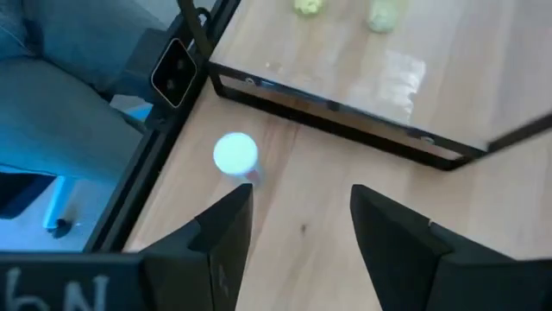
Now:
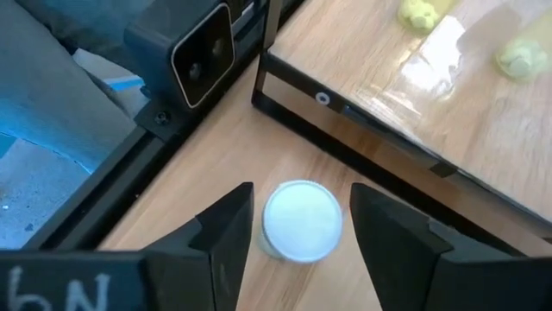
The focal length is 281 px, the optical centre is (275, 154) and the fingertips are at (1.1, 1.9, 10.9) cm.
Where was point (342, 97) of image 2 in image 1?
[259, 76]
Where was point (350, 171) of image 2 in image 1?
[292, 123]
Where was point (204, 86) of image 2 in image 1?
[181, 92]
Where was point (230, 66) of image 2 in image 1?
[195, 74]
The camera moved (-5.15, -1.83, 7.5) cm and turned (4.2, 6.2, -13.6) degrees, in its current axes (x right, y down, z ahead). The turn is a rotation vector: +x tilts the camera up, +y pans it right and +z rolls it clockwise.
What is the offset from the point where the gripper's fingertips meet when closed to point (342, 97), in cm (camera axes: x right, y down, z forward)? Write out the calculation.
Match in image 1: (259, 76)
Lens distortion: small
Without the rotation = (259, 76) rotated by (-4.2, -6.2, 13.6) degrees = (245, 92)
Disparity in x = 245 − 342 = -97 px
Pixels from centre = 245 − 275 = -30 px
Depth = (focal length × move right − pixels from centre × move ahead) / disparity = (281 × (-5.15) − (-30) × 7.5) / (-97) = (-1447.15 − (-225)) / (-97) = -1222.15 / (-97) = 12.6 cm
Right of the camera = (x − centre x) × depth / focal length = (342 − 275) × 12.6 / 281 = 3.0 cm
Down from the camera = (y − centre y) × depth / focal length = (97 − 154) × 12.6 / 281 = -2.6 cm
From the fingertips = (right, down, depth) − fingertips = (3.0, -2.6, 12.6) − (1.1, 1.9, 10.9) = (1.9, -4.5, 1.7) cm
Would the fingertips close on that exact spot? no
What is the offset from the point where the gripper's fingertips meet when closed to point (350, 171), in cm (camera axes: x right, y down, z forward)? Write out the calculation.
Match in image 1: (292, 123)
Lens distortion: small
Without the rotation = (292, 123) rotated by (-4.2, -6.2, 13.6) degrees = (266, 145)
Disparity in x = 266 − 350 = -84 px
Pixels from centre = 266 − 275 = -9 px
Depth = (focal length × move right − pixels from centre × move ahead) / disparity = (281 × (-5.15) − (-9) × 7.5) / (-84) = (-1447.15 − (-67.5)) / (-84) = -1379.65 / (-84) = 16.4 cm
Right of the camera = (x − centre x) × depth / focal length = (350 − 275) × 16.4 / 281 = 4.4 cm
Down from the camera = (y − centre y) × depth / focal length = (171 − 154) × 16.4 / 281 = 1.0 cm
From the fingertips = (right, down, depth) − fingertips = (4.4, 1.0, 16.4) − (1.1, 1.9, 10.9) = (3.3, -0.9, 5.5) cm
Would the fingertips close on that exact spot? no
